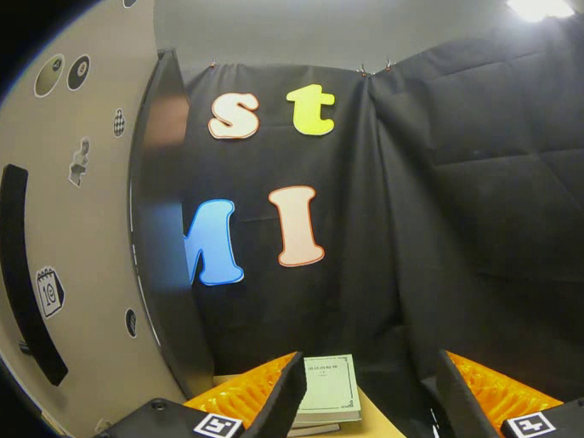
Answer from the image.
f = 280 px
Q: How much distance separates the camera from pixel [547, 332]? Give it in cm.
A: 38.1 centimeters
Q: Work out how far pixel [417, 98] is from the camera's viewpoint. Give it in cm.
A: 75.5 centimeters
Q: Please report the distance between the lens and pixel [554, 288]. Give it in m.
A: 0.388 meters
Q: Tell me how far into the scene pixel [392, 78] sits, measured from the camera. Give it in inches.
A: 34.1 inches
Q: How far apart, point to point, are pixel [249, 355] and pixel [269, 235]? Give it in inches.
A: 17.7 inches
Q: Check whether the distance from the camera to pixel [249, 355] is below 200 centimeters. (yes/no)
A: yes
